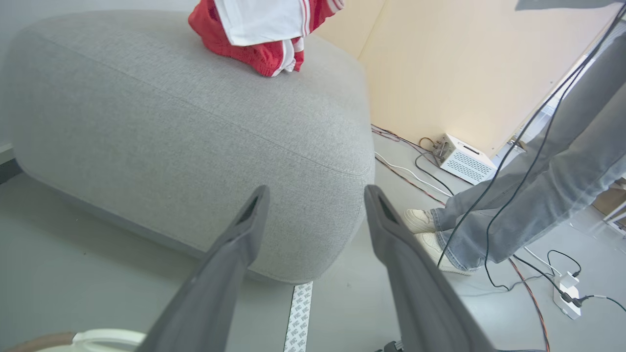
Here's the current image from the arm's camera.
[INFO] farthest of the white box located at [462, 159] and the seat located at [171, 122]: The white box
[INFO] camera range to the spot at pixel [366, 36]: 129 centimeters
[INFO] the spot at pixel [217, 39] depth (from camera): 35 centimeters
[INFO] depth reading for the spot at pixel [162, 219]: 37 centimeters
[INFO] the spot at pixel [194, 233] camera distance: 38 centimeters
[INFO] the spot at pixel [303, 207] z distance from camera: 34 centimeters
